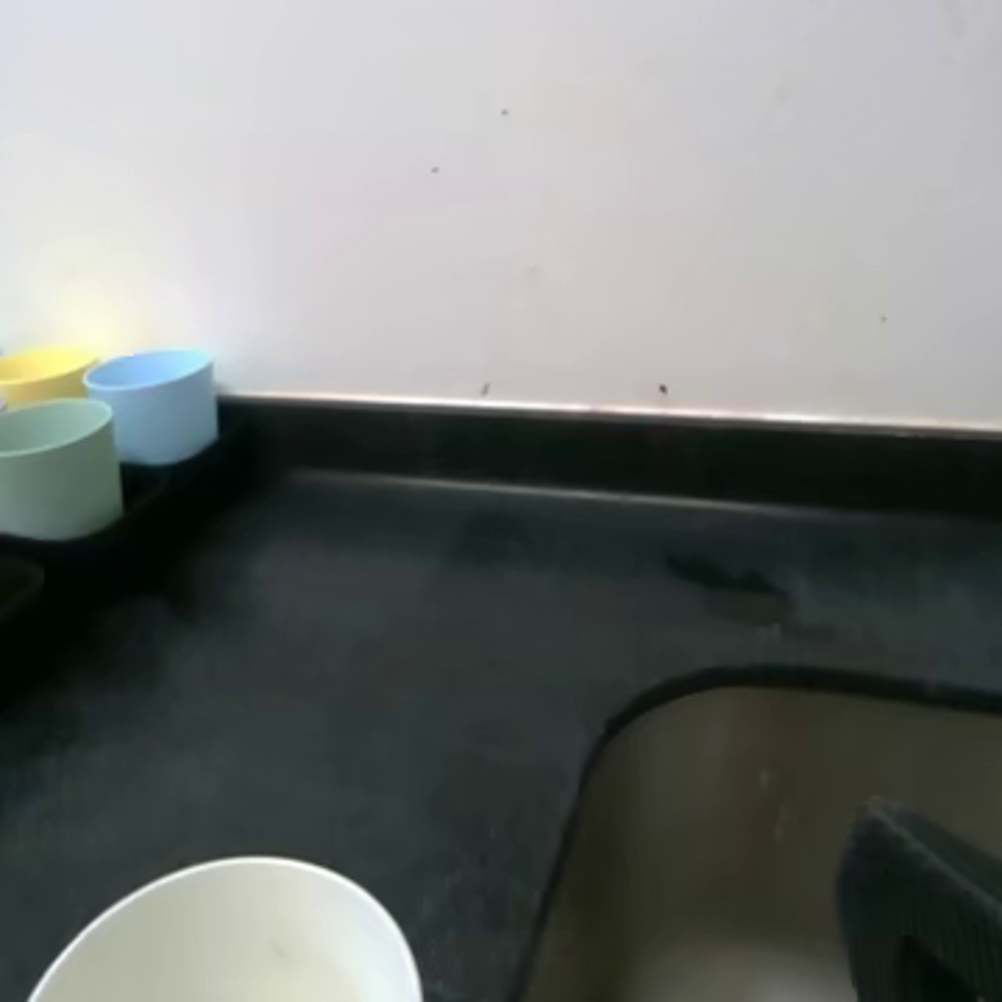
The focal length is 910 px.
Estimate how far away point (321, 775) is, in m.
0.335
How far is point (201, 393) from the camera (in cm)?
53.0
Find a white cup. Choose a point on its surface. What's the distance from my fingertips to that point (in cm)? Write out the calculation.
Where the fingertips would meet: pixel (399, 790), depth: about 9.9 cm
White cup: pixel (229, 933), depth: about 18.6 cm
Ahead = object depth - fingertip depth = 18.6 - 9.9 = 8.7 cm
Right of the fingertips: about -3.5 cm
Down from the fingertips: about 5.7 cm
Distance = sqrt(ahead^2 + right^2 + down^2) = sqrt(8.7^2 + (-3.5)^2 + 5.7^2) = 11.0 cm
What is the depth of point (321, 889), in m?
0.186
